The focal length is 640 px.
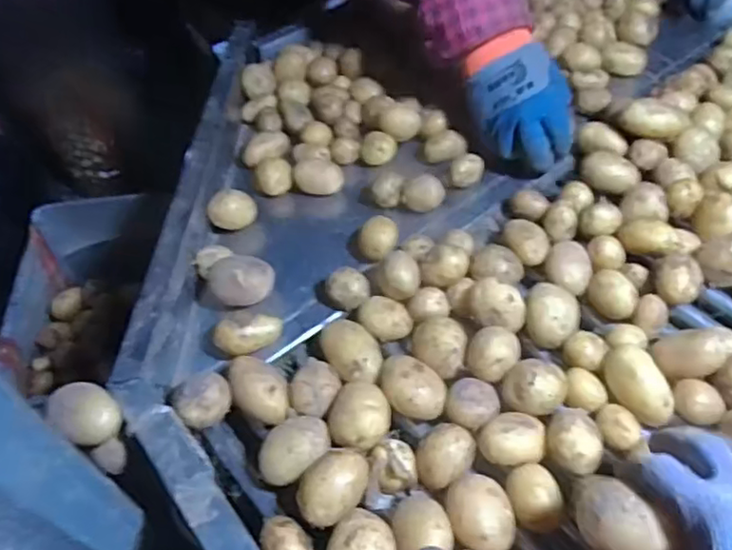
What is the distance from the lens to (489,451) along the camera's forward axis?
0.45m

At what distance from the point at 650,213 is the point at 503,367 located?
219mm

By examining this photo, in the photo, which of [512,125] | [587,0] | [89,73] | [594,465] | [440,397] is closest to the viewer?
[594,465]

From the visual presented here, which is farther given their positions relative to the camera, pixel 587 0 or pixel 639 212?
pixel 587 0

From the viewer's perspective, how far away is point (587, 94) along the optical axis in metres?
0.70

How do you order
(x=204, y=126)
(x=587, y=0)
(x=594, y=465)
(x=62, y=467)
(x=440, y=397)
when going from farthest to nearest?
(x=587, y=0)
(x=204, y=126)
(x=440, y=397)
(x=594, y=465)
(x=62, y=467)

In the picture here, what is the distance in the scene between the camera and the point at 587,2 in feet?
2.68

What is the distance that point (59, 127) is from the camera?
59.23 inches

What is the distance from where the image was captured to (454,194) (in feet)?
2.14

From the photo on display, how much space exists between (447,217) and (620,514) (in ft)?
1.13

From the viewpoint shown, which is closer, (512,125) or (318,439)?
(318,439)

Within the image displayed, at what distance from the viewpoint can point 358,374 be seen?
50.0cm

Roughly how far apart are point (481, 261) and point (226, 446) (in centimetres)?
26.1

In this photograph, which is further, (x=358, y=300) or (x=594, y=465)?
(x=358, y=300)

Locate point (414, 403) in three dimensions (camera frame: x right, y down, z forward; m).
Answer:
(0.036, 0.096, 0.474)

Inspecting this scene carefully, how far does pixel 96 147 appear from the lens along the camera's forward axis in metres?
1.52

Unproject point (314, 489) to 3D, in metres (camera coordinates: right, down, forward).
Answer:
(-0.035, 0.143, 0.423)

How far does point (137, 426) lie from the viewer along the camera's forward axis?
0.45m

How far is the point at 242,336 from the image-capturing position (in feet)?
1.71

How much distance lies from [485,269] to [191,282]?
265 millimetres

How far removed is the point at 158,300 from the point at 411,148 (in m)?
0.33

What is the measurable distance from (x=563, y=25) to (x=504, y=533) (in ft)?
2.05

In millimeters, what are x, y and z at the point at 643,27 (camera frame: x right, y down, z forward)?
(334, -299, 767)
